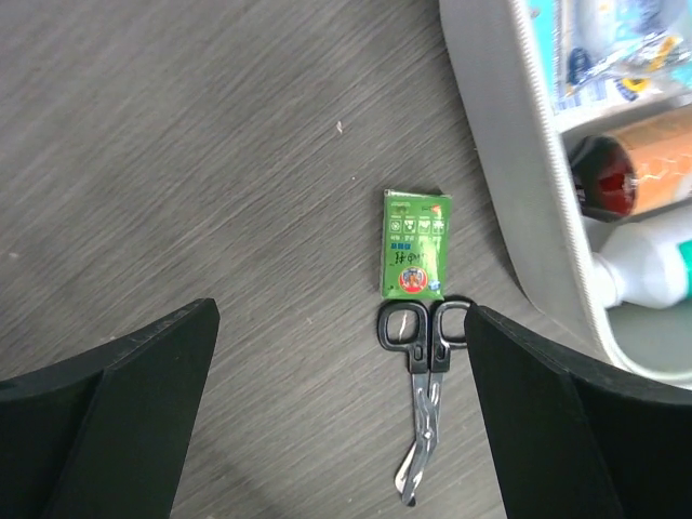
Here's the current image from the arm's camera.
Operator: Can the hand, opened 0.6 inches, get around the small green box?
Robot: No
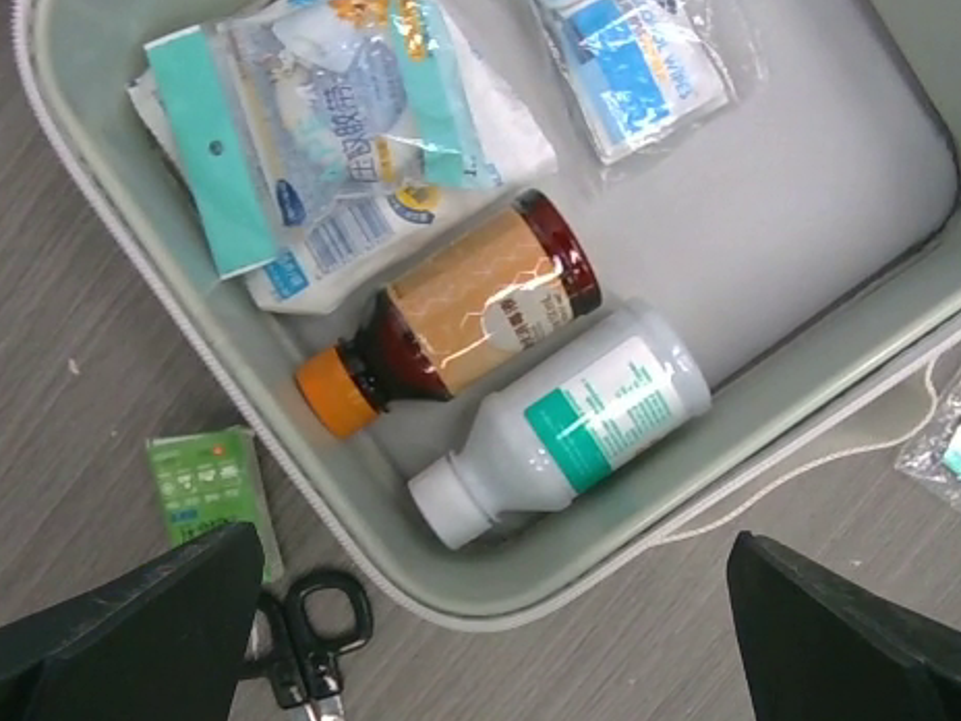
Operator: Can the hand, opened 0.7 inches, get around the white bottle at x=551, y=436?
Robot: No
